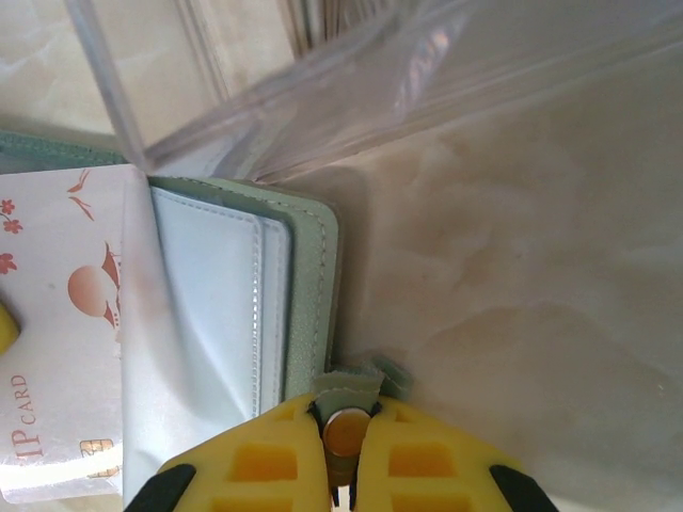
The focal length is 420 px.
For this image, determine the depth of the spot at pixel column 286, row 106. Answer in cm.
approx. 8.2 centimeters

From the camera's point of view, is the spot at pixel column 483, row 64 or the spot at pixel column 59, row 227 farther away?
the spot at pixel column 59, row 227

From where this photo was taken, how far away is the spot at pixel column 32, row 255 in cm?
approx. 9.7 centimeters

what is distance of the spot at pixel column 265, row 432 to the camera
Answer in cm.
approx. 7.3 centimeters

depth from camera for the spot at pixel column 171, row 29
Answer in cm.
approx. 8.7 centimeters

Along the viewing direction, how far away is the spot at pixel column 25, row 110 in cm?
approx. 10.9 centimeters

